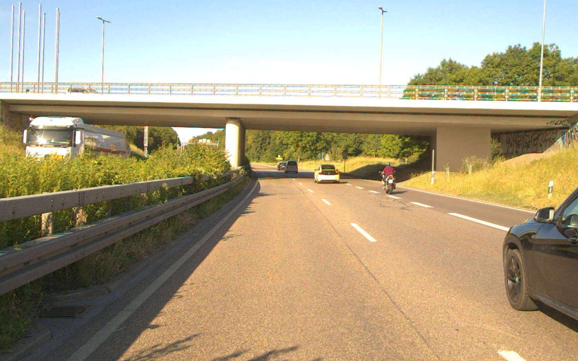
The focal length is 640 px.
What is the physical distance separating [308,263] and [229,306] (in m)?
3.19

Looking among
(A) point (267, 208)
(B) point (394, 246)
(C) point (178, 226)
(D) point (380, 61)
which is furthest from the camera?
(D) point (380, 61)

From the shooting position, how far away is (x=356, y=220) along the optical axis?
17630mm

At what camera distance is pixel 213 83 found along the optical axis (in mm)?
54925

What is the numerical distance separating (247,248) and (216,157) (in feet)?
57.6

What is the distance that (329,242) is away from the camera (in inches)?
500

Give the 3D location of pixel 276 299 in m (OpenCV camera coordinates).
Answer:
(-0.15, 1.29, 7.26)

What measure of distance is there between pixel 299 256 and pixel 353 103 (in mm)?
40425

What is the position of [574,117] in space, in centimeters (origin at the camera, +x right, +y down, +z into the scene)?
(2076, -436, 4580)

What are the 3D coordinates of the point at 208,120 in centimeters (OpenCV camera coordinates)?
(-860, -610, 6837)

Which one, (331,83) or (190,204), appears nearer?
(190,204)

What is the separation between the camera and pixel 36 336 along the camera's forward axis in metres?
5.48

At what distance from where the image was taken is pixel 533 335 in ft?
18.8

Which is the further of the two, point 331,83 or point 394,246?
point 331,83

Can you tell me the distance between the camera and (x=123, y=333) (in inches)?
229

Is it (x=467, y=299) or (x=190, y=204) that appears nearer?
(x=467, y=299)

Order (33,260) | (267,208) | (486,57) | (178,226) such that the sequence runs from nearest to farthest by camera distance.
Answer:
1. (33,260)
2. (178,226)
3. (267,208)
4. (486,57)

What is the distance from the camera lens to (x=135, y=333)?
582 centimetres

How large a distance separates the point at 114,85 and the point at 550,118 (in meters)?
37.7

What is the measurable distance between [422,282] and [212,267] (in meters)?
3.18

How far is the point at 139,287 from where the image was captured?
7956 millimetres

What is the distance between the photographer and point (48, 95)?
202 ft

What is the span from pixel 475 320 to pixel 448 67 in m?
76.2
